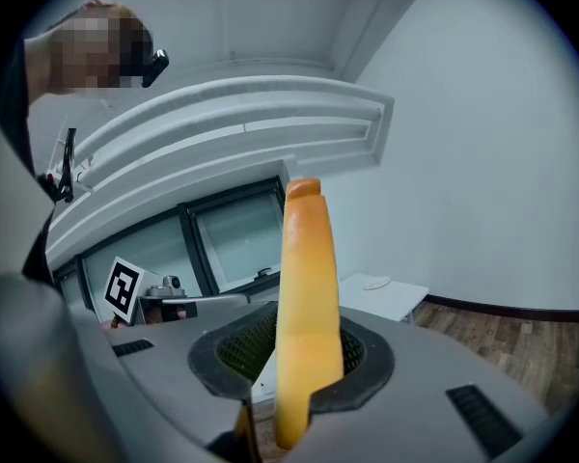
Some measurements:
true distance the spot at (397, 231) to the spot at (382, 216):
0.24 m
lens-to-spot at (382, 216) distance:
1.23 m
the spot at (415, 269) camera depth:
1.19 m
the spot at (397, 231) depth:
1.25 m
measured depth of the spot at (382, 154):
1.20 m
